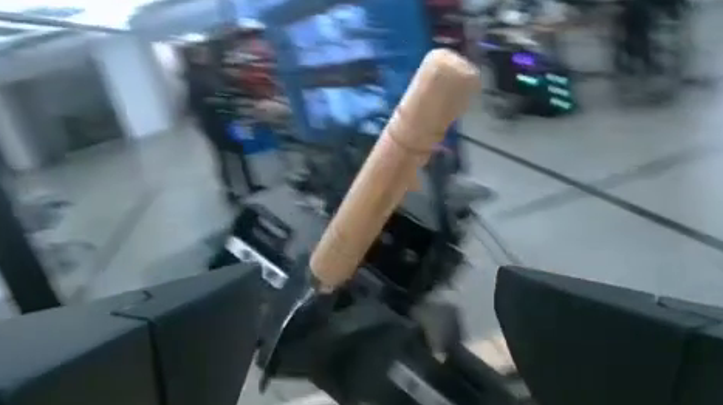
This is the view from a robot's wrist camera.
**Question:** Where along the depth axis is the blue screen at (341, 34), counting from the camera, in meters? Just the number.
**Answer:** 1.02

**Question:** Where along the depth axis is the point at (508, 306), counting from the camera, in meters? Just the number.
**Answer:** 0.11

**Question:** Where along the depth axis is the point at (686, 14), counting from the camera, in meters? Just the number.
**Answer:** 4.54

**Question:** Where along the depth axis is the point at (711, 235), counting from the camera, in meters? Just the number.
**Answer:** 2.57

